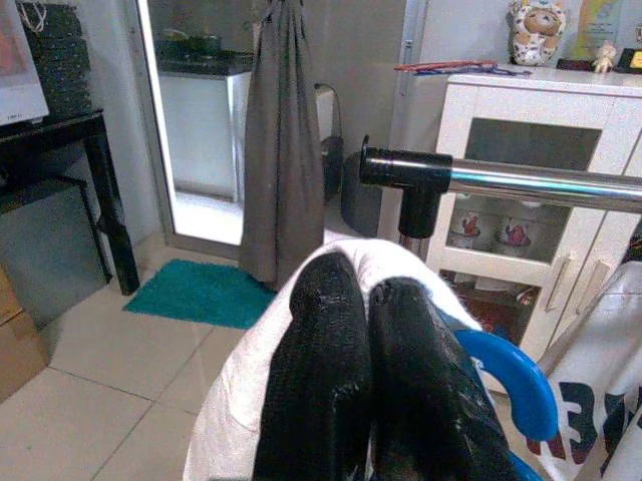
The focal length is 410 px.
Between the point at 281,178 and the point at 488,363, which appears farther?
the point at 281,178

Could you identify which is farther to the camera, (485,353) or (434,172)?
(434,172)

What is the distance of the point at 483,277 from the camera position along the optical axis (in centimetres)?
106.0

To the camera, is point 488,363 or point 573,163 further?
point 573,163

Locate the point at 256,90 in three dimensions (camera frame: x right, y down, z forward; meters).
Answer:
(-0.204, -0.451, 1.224)

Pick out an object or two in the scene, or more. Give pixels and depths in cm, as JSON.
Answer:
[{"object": "blue hook", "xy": [508, 377], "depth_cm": 8.0}]

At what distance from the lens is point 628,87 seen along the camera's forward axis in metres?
0.752

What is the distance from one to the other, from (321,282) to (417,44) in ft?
4.331

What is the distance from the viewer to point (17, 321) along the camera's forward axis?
1.167 metres

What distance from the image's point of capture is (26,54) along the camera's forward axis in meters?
1.044

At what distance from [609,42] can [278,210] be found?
101.0cm

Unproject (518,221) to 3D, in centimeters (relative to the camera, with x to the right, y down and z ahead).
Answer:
(50.8, -4.6, 105.3)

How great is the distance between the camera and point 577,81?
0.796 meters

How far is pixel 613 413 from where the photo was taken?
0.393 meters

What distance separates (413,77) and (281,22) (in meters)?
0.430

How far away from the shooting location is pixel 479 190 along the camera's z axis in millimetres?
256

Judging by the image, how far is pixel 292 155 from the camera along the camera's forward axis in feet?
4.150

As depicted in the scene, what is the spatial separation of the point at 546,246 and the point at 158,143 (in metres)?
1.461
